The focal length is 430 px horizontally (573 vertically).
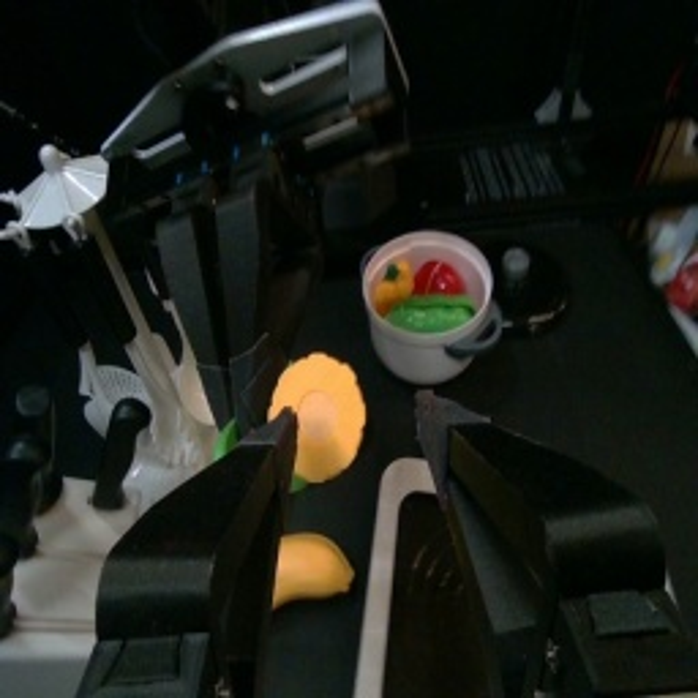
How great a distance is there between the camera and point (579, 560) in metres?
0.07

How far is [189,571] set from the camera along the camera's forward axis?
0.07 m

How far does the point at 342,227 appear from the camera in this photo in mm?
515

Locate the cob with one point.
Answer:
[320, 418]

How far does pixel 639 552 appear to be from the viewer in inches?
2.82

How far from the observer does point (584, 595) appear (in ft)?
0.23
